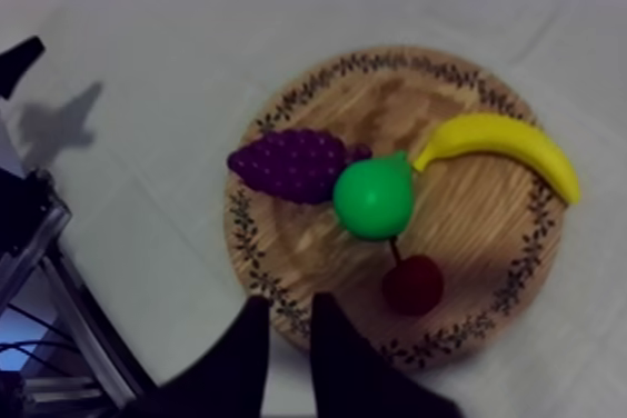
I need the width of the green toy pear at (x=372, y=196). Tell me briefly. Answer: roughly 2.3 in
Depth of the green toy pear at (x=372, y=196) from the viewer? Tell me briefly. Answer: About 12.5 in from the camera.
